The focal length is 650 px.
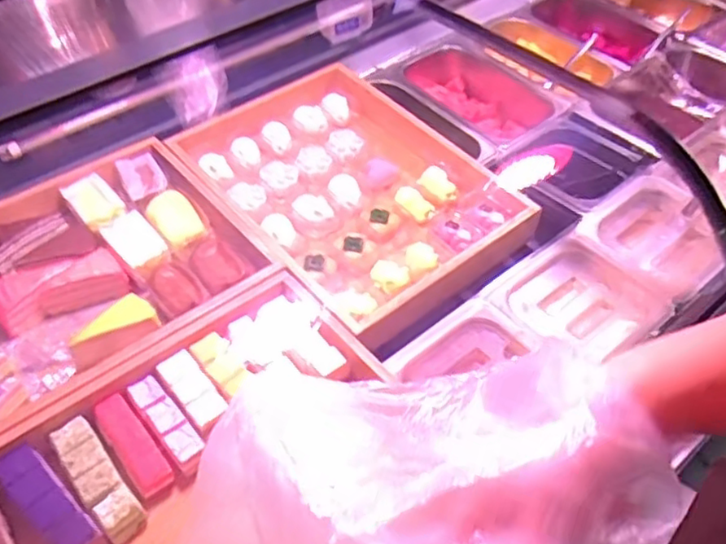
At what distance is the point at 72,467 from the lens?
0.583 meters

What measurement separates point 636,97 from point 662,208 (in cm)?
37.2

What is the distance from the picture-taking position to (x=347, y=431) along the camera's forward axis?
366mm

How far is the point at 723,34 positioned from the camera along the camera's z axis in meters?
1.383

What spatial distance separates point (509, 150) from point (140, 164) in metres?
0.538

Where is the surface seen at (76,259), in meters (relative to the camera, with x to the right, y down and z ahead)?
(-0.317, -0.014, 0.719)

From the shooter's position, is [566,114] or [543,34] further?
[543,34]

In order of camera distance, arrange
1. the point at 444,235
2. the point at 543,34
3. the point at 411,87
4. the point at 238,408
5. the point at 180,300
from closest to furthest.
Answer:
the point at 238,408, the point at 180,300, the point at 444,235, the point at 411,87, the point at 543,34

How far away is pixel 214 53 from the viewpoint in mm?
973

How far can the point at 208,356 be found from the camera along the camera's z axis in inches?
25.79

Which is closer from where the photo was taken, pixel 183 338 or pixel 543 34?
pixel 183 338

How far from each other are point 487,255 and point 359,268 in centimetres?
16.5

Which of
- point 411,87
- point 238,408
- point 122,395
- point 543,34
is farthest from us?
point 543,34

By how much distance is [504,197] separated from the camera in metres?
0.819

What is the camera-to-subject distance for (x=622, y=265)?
0.834 meters

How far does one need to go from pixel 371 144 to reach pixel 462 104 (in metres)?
0.225

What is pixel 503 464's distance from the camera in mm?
342

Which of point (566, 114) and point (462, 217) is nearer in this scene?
point (462, 217)

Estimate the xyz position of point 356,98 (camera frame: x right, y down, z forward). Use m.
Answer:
(-0.009, -0.251, 0.938)

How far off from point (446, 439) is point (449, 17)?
26.62 inches

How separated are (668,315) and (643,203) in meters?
0.215

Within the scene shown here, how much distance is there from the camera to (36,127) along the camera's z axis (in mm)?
809

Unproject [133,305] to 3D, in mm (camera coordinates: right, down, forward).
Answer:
(-248, 36, 700)
